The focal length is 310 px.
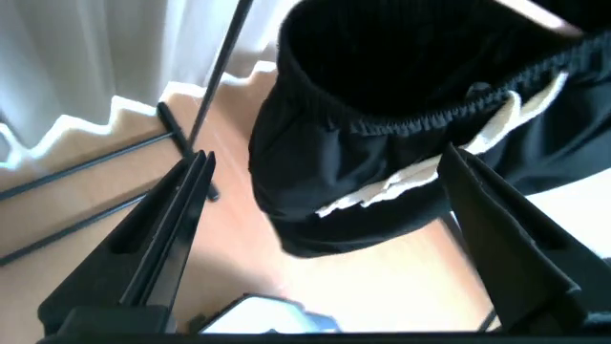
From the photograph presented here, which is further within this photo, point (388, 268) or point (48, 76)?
point (388, 268)

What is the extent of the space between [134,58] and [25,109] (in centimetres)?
28.8

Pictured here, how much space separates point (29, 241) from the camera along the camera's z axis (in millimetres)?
826

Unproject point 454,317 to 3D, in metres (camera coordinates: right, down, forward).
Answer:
(0.699, 0.679, 1.447)

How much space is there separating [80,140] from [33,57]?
0.36m

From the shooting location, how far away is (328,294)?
121.2 cm

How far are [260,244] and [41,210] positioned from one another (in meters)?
0.67

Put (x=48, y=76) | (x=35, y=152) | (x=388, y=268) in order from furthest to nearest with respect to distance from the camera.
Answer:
(x=388, y=268) > (x=35, y=152) > (x=48, y=76)

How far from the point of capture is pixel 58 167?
91.9 centimetres

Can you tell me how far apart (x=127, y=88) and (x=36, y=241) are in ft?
1.64

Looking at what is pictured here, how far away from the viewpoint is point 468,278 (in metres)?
1.58

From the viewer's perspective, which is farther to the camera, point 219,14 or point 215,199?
point 215,199

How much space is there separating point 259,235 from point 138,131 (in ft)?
1.85

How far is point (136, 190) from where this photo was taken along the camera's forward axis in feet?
3.28

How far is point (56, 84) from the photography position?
77.9cm

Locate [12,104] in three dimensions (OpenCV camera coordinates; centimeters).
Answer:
(-68.8, -16.1, 71.6)

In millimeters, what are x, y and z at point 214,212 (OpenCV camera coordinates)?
(-331, 143, 1121)

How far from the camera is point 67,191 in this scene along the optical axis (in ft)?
2.98

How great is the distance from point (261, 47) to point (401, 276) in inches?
44.98

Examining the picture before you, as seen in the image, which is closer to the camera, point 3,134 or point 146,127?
point 3,134

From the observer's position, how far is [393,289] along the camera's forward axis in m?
1.35

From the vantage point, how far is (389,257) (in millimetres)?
1410

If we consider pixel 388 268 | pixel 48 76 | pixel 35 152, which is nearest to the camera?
pixel 48 76
